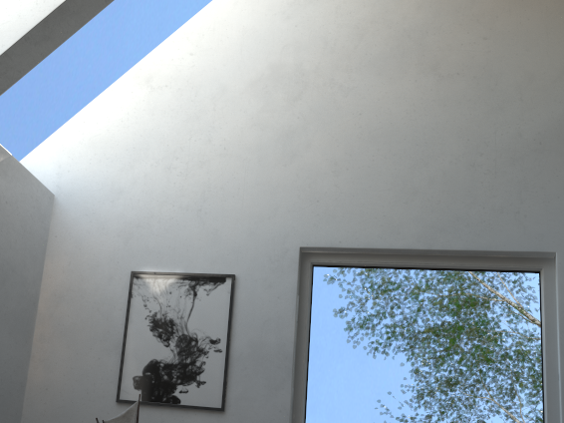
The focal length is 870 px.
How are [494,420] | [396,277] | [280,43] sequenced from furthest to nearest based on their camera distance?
[280,43]
[396,277]
[494,420]

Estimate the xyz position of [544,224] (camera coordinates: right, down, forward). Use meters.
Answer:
(1.01, 0.06, 3.65)

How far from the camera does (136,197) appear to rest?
3.96 m

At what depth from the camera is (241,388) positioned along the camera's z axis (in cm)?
359

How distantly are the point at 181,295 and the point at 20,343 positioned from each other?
74 cm

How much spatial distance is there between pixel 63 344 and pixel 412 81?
1919 millimetres

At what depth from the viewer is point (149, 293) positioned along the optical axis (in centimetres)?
378

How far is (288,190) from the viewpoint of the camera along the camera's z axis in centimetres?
386

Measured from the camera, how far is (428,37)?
4013 millimetres

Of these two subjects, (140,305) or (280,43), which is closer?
(140,305)

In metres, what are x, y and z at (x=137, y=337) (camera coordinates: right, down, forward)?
(-0.63, 0.55, 3.72)

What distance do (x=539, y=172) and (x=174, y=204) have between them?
1.51 metres

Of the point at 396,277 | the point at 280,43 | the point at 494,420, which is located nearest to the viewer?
the point at 494,420

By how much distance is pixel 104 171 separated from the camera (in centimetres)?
404

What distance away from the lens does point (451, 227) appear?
3695 mm

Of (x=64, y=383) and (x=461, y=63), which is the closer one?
(x=64, y=383)

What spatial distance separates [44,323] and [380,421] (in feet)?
4.93

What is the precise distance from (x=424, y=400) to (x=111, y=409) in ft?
4.20

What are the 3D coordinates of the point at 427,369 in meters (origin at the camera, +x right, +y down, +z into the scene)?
(0.56, 0.63, 3.60)

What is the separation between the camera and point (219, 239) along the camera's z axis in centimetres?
383

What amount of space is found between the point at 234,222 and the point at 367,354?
2.57 feet

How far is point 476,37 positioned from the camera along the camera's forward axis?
13.0 feet
